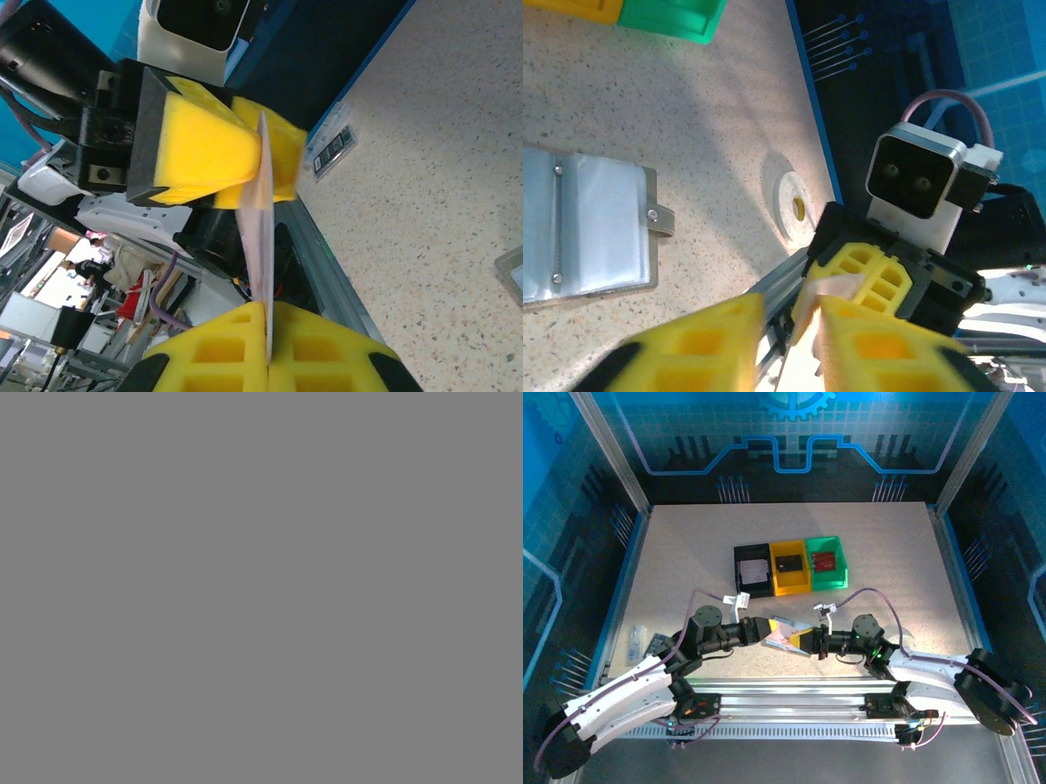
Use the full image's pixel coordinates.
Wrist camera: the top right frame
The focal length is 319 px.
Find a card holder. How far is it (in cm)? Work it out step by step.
Position in the image: (584, 220)
Endpoints: (594, 155), (594, 295)
Apparent size = 295 - 155 = 140 px
Actual size ≈ 9.6 cm
Distance from the camera = focal length × actual size / apparent size = 319 × 9.6 / 140 = 21.9 cm
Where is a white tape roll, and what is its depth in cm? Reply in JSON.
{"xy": [792, 208], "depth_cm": 51.4}
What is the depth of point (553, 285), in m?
0.196
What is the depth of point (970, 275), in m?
0.183
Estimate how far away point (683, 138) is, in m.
0.332
